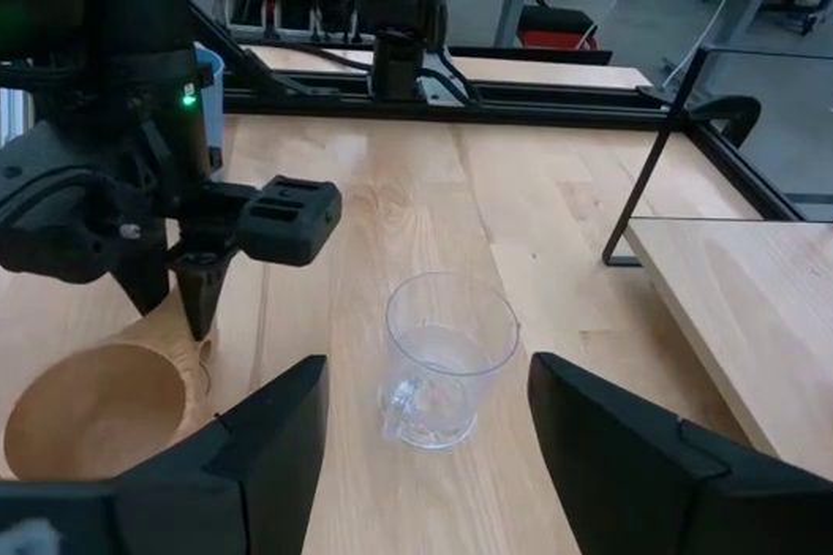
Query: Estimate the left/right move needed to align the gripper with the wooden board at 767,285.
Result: 27.6 cm to the right.
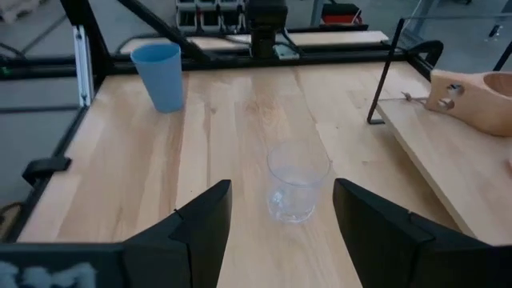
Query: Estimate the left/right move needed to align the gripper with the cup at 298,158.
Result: 4.2 cm to the right.
